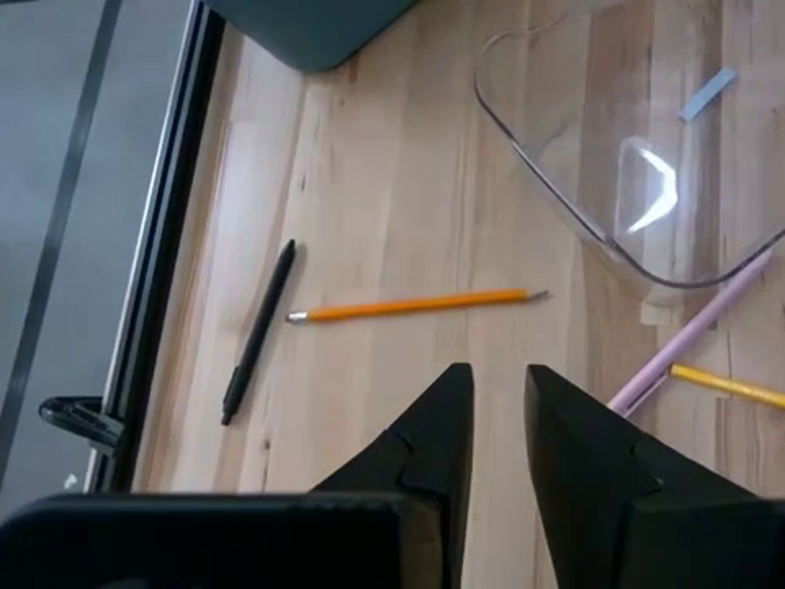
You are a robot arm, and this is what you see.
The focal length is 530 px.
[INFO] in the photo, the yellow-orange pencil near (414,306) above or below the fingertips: Above.
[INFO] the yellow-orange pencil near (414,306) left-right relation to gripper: Left.
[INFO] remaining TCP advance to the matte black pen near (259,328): 267mm.
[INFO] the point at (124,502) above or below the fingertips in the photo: Below.
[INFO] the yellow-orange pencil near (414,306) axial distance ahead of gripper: 249mm.
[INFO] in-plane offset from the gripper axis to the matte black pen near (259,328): Left by 160mm / down by 100mm.
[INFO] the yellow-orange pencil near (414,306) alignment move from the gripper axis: Left by 42mm / down by 75mm.
